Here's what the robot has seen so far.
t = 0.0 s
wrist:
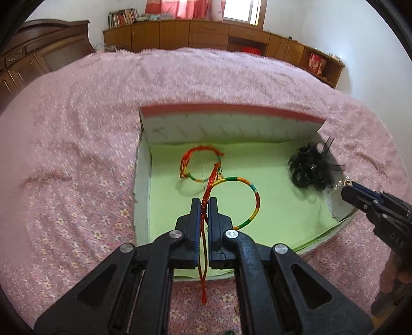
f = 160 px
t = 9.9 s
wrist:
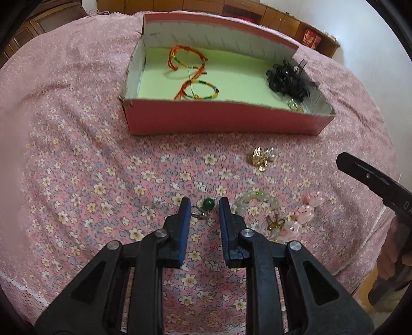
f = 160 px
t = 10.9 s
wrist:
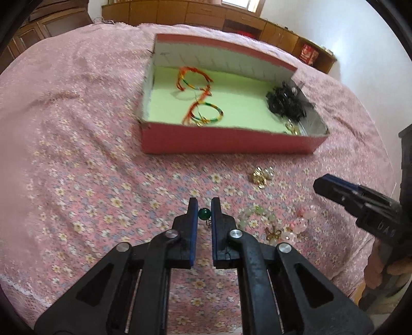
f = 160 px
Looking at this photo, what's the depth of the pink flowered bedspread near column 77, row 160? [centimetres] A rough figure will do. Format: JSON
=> {"estimate_cm": 13}
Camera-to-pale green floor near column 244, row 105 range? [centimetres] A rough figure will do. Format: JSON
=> {"estimate_cm": 24}
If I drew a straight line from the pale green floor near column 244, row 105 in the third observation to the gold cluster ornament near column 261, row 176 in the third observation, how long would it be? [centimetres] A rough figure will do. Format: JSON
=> {"estimate_cm": 13}
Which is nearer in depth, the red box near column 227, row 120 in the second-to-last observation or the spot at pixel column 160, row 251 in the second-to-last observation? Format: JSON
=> {"estimate": "spot at pixel column 160, row 251 in the second-to-last observation"}
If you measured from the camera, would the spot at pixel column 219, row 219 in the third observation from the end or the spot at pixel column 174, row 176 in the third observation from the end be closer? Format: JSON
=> {"estimate": "spot at pixel column 219, row 219 in the third observation from the end"}
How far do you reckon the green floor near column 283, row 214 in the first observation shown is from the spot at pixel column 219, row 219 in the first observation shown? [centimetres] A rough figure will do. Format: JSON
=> {"estimate_cm": 13}
